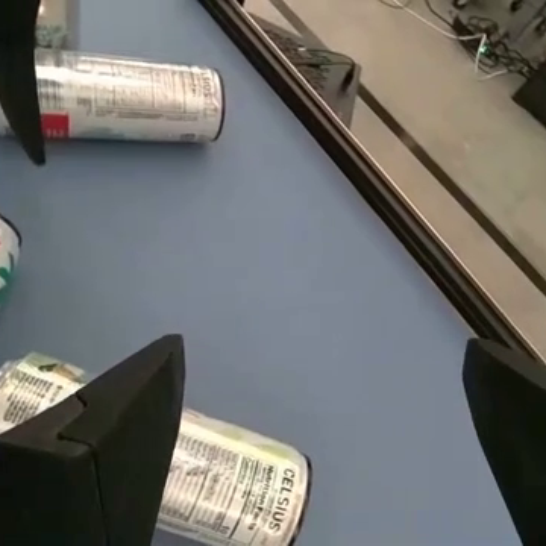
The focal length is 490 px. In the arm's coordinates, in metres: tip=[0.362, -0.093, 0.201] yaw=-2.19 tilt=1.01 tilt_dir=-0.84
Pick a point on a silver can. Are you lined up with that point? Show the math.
Silver can: at (191, 454)
Where the gripper would land if lowered straight down: (208, 487)
Offset right in the image ~ -0.010 m
Offset up in the image ~ 0.014 m
Image right, in the arm's axes = (cos(yaw), sin(yaw)) = (cos(-2.19), sin(-2.19)) = (-0.580, -0.814)
Image up, in the arm's axes = (-sin(yaw), cos(yaw)) = (0.814, -0.580)
Move = offset right * image right + offset up * image up = -0.010 * (-0.580, -0.814) + 0.014 * (0.814, -0.580) = (0.017, 0.000) m
Goal = tip + move = (0.362, -0.093) + (0.017, 0.000) = (0.379, -0.093) m
Distance to move = sqrt(0.017**2 + 0.000**2) = 0.017 m
Lined up (within 0.02 m)? 0.017 < 0.02, so yes
